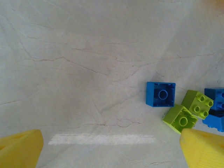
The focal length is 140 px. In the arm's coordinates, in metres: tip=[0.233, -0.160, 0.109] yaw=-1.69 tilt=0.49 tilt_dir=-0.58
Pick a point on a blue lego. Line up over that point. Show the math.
Blue lego: pixel (160, 93)
Spot straight below the gripper: (94, 110)
Offset right in the picture ≈ 0.085 m
Offset up in the picture ≈ 0.020 m
Picture right, in the arm's axes = (cos(yaw), sin(yaw)) = (cos(-1.69), sin(-1.69)) = (-0.119, -0.993)
Picture up, in the arm's axes = (-sin(yaw), cos(yaw)) = (0.993, -0.119)
Move = offset right × picture right + offset up × picture up = 0.085 × (-0.119, -0.993) + 0.020 × (0.993, -0.119) = (0.010, -0.087) m
Target = tip + move = (0.233, -0.160) + (0.010, -0.087) = (0.243, -0.247) m
Length of the move = √(0.010² + (-0.087)²) = 0.088 m
Lined up already (within 0.02 m)? 0.088 ≥ 0.02, so no
